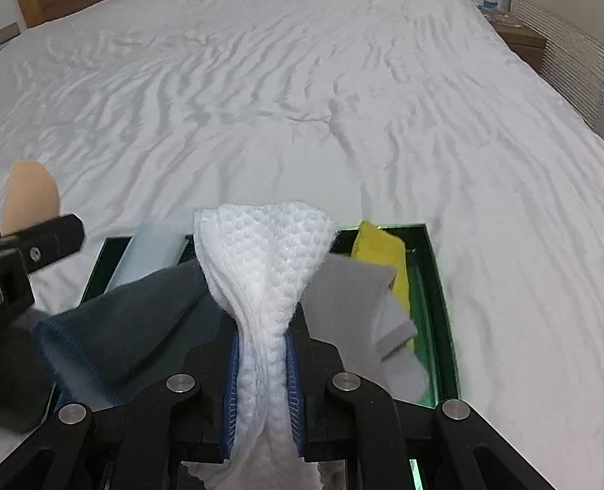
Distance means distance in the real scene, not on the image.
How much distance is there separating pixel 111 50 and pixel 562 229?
91.8 cm

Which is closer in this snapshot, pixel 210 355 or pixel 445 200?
pixel 210 355

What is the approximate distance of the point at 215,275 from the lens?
105 mm

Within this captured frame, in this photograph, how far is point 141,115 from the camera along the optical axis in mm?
452

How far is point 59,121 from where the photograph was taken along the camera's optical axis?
482mm

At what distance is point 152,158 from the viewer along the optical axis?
37.9cm

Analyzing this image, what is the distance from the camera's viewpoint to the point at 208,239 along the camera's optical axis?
110 millimetres

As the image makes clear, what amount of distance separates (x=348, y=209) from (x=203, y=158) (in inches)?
6.70

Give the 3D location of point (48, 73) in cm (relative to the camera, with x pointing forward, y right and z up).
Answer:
(65.5, -62.2, 42.3)

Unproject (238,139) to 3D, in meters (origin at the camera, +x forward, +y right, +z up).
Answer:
(0.390, -0.070, 0.119)

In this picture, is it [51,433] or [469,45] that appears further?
[469,45]

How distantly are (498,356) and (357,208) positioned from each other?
6.72 inches

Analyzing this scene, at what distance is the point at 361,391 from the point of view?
0.252 feet

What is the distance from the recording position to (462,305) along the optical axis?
0.816 feet

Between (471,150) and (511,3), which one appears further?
(511,3)

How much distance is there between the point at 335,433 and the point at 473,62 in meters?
0.621

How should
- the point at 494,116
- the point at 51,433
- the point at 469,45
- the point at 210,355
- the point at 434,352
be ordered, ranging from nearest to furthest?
1. the point at 51,433
2. the point at 210,355
3. the point at 434,352
4. the point at 494,116
5. the point at 469,45

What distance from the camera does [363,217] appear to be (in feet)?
0.993

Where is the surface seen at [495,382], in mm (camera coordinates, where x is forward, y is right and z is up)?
(210, 136, -96)

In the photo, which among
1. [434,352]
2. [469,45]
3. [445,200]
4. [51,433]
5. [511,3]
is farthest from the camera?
[511,3]

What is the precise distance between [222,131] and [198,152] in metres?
0.045

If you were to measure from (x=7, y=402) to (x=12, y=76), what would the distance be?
3.182ft

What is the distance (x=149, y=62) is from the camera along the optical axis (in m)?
0.600
